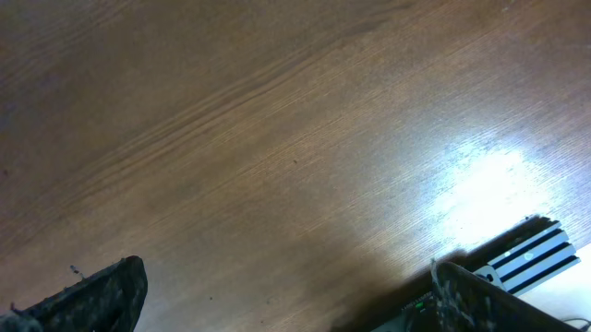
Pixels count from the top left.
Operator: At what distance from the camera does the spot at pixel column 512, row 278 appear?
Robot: Around 371 mm.
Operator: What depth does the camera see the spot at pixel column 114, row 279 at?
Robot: Around 78 mm.
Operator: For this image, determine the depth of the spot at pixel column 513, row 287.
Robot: Around 373 mm.
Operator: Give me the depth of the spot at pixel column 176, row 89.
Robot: Around 372 mm.
